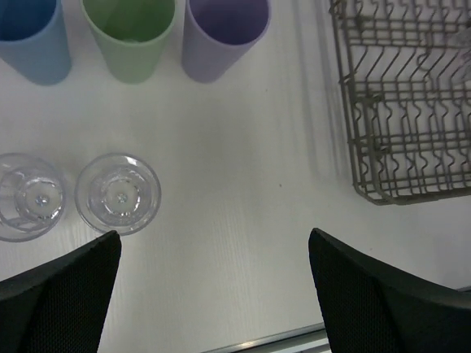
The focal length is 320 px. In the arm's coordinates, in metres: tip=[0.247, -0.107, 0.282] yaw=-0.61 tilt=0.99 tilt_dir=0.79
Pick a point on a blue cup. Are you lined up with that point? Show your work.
Blue cup: at (23, 30)
Spot straight below the gripper: (161, 228)
Offset right in the image ~ -0.161 m
Offset up in the image ~ 0.227 m
Image right, in the arm's axes = (cos(yaw), sin(yaw)) = (cos(-0.61), sin(-0.61)) = (0.820, -0.573)
Image up, in the arm's axes = (-sin(yaw), cos(yaw)) = (0.573, 0.820)
Move = offset right * image right + offset up * image up = -0.161 * (0.820, -0.573) + 0.227 * (0.573, 0.820) = (-0.002, 0.278) m
Target = tip + move = (0.247, -0.107) + (-0.002, 0.278) = (0.245, 0.171) m
Length of the move = sqrt((-0.002)**2 + 0.278**2) = 0.278 m
Lined up (within 0.02 m)? 0.278 >= 0.02, so no
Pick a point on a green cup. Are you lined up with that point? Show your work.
Green cup: at (130, 28)
Spot straight below the gripper: (161, 228)
Offset right in the image ~ -0.044 m
Offset up in the image ~ 0.244 m
Image right, in the arm's axes = (cos(yaw), sin(yaw)) = (cos(-0.61), sin(-0.61)) = (0.820, -0.573)
Image up, in the arm's axes = (-sin(yaw), cos(yaw)) = (0.573, 0.820)
Move = offset right * image right + offset up * image up = -0.044 * (0.820, -0.573) + 0.244 * (0.573, 0.820) = (0.104, 0.225) m
Target = tip + move = (0.247, -0.107) + (0.104, 0.225) = (0.351, 0.118) m
Length of the move = sqrt(0.104**2 + 0.225**2) = 0.248 m
Lined up (within 0.02 m)? 0.248 >= 0.02, so no
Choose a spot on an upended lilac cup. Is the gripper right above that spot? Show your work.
Upended lilac cup: at (222, 28)
Spot straight below the gripper: (161, 228)
Offset right in the image ~ 0.067 m
Offset up in the image ~ 0.249 m
Image right, in the arm's axes = (cos(yaw), sin(yaw)) = (cos(-0.61), sin(-0.61)) = (0.820, -0.573)
Image up, in the arm's axes = (-sin(yaw), cos(yaw)) = (0.573, 0.820)
Move = offset right * image right + offset up * image up = 0.067 * (0.820, -0.573) + 0.249 * (0.573, 0.820) = (0.198, 0.166) m
Target = tip + move = (0.247, -0.107) + (0.198, 0.166) = (0.445, 0.059) m
Length of the move = sqrt(0.198**2 + 0.166**2) = 0.258 m
Lined up (within 0.02 m)? 0.258 >= 0.02, so no
